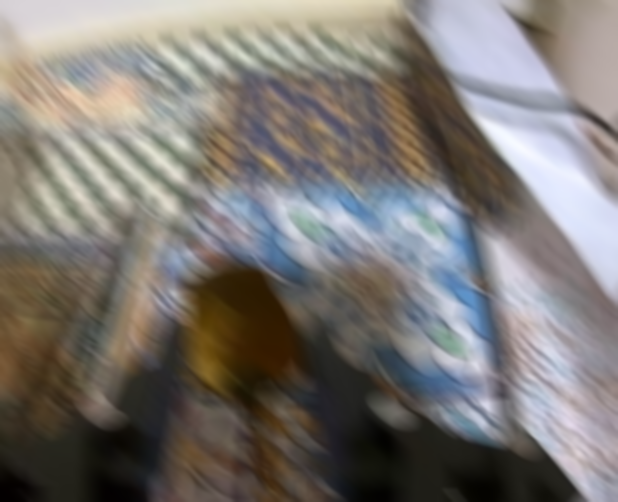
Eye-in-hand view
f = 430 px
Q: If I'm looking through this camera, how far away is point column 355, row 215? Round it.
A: Approx. 26 cm.
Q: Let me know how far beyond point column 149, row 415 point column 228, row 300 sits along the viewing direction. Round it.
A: Approx. 4 cm.
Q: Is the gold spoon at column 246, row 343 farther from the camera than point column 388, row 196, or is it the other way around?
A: Point column 388, row 196.
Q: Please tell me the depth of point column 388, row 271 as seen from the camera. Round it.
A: Approx. 24 cm.
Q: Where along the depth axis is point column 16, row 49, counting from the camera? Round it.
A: Approx. 31 cm.
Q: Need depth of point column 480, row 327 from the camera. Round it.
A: Approx. 22 cm.
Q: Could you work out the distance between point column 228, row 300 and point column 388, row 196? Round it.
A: Approx. 18 cm.
